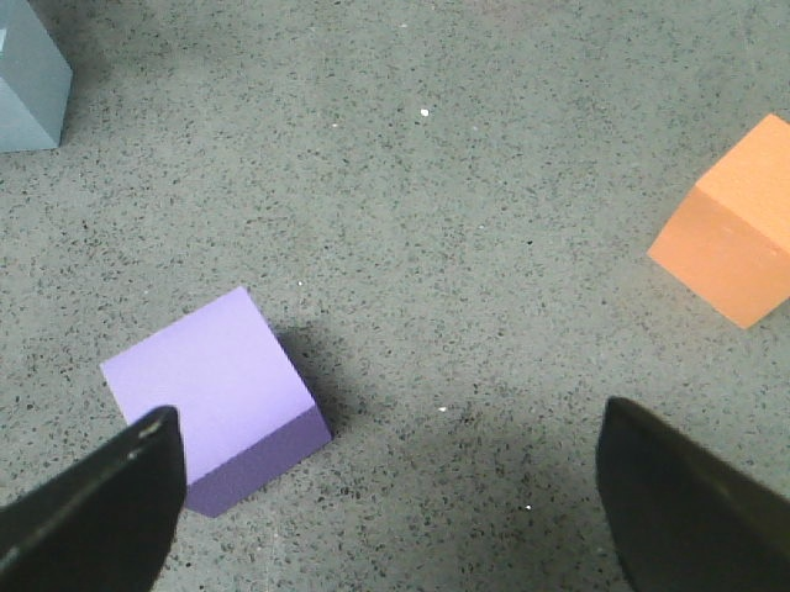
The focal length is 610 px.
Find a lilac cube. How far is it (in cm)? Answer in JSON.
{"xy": [217, 364], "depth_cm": 23.2}
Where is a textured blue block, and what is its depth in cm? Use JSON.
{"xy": [33, 70], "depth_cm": 33.4}
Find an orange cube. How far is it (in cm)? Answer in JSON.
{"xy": [722, 243], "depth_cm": 27.3}
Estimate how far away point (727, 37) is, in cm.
38.7
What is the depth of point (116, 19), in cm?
40.0
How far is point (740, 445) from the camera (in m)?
0.274
